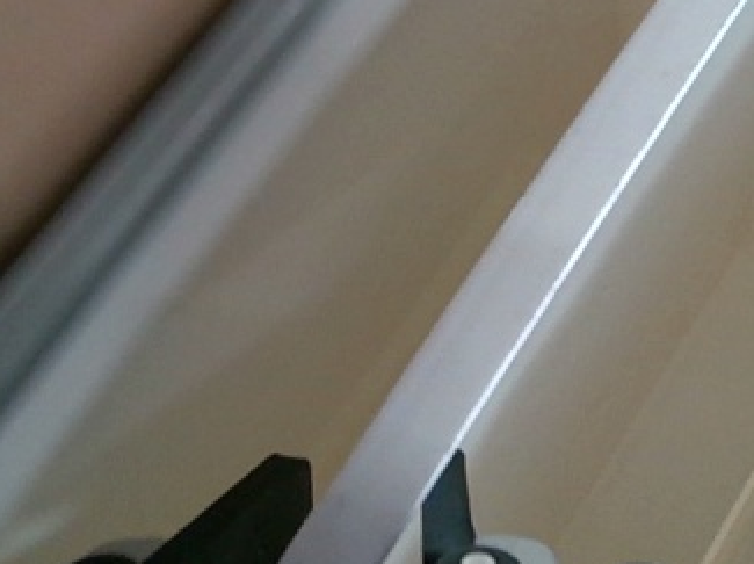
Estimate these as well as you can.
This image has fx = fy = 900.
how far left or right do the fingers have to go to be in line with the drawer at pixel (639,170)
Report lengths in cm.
4.7 cm to the right.

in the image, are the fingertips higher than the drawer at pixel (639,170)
No.

